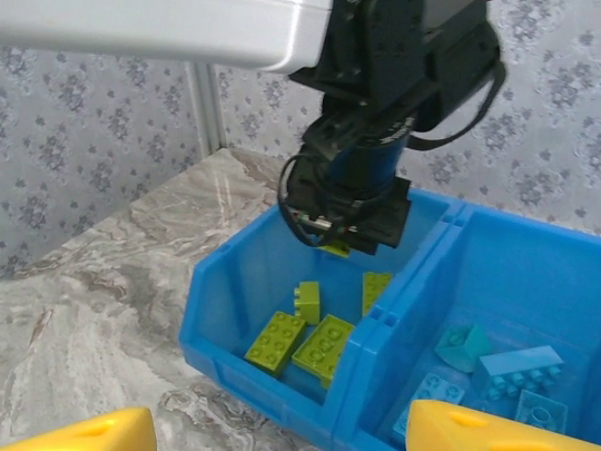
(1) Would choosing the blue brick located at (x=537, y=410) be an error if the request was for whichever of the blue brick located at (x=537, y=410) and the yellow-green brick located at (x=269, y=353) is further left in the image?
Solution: Yes.
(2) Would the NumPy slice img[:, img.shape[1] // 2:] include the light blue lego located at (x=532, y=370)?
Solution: Yes.
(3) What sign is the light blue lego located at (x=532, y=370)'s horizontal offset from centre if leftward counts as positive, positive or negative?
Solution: Negative.
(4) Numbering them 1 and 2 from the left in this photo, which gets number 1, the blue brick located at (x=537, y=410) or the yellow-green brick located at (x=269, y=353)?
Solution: The yellow-green brick.
